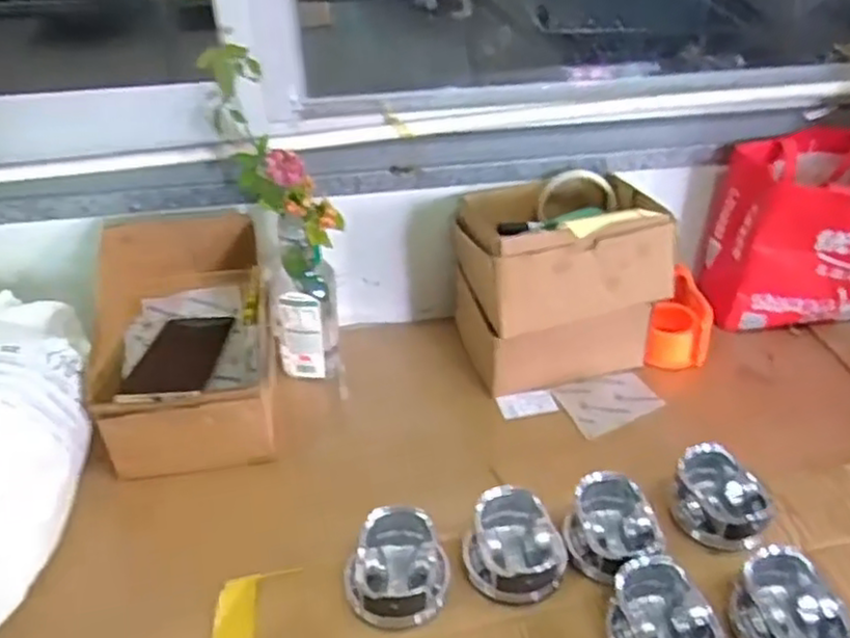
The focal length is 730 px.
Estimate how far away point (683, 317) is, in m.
0.84
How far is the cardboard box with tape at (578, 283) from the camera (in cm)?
81.0
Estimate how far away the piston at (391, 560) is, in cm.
59.3
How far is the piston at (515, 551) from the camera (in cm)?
61.1
